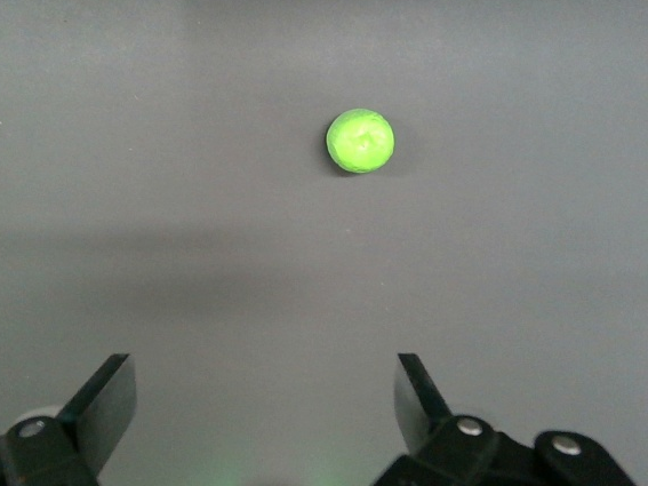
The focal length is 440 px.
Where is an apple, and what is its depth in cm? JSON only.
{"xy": [361, 142], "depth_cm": 47.5}
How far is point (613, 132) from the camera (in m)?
0.53
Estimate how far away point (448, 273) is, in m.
0.57
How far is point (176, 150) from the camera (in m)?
0.54
